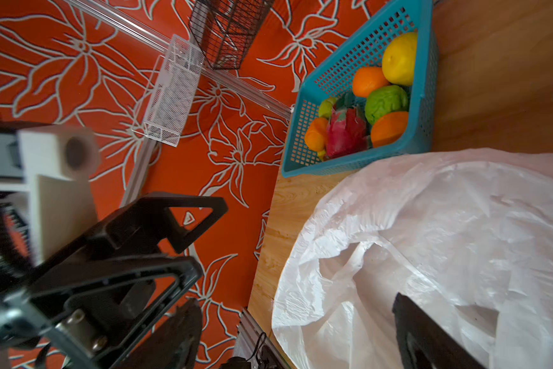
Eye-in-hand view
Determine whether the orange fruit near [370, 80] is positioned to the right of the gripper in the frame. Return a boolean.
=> true
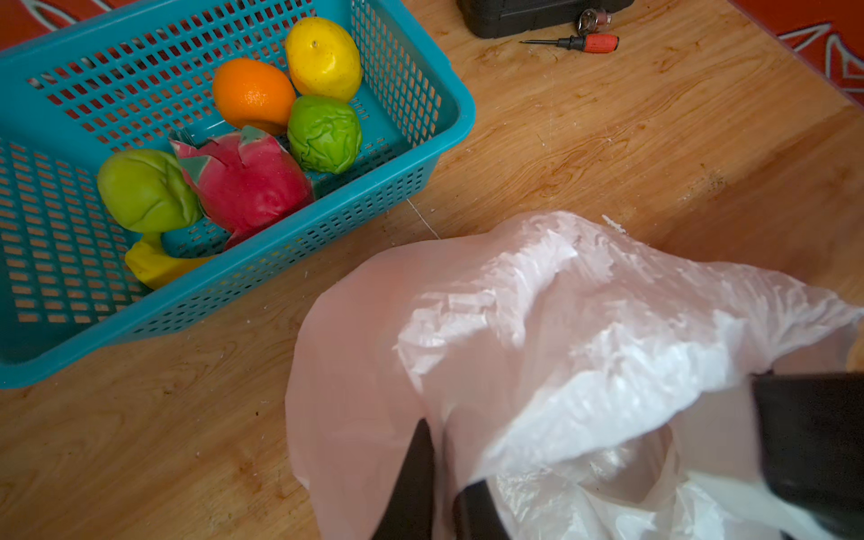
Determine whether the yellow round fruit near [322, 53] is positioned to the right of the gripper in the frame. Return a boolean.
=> false
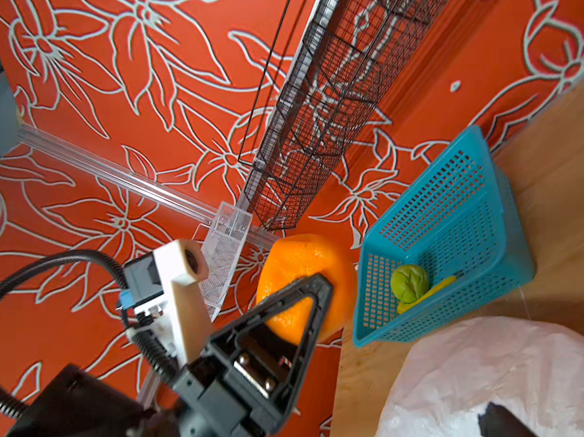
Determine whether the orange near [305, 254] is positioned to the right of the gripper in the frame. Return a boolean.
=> false
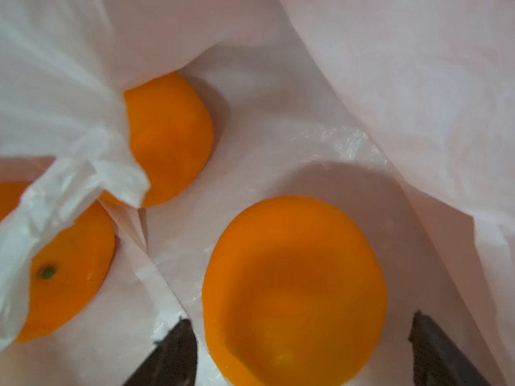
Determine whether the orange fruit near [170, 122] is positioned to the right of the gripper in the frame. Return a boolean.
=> false
